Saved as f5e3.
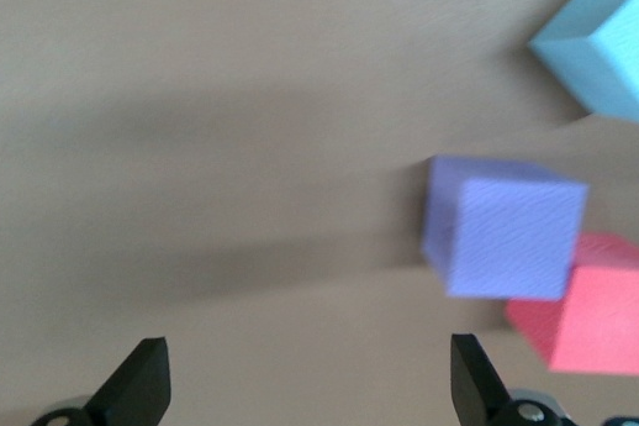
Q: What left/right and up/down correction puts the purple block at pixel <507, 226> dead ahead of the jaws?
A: Just 3.6 inches to the right and 0.9 inches up.
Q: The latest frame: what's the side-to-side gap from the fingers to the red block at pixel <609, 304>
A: Just about 5.9 inches to the right.
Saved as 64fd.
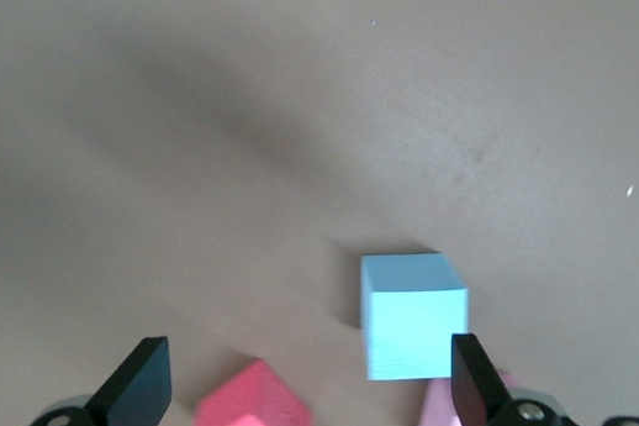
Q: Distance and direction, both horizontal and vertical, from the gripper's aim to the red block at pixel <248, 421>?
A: 1.9 inches to the left and 4.5 inches down, then it's aligned.
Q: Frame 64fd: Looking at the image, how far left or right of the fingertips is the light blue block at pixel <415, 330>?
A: Roughly 2.2 inches to the right for the light blue block at pixel <415, 330>.
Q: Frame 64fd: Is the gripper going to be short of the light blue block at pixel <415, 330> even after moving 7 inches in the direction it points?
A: No.
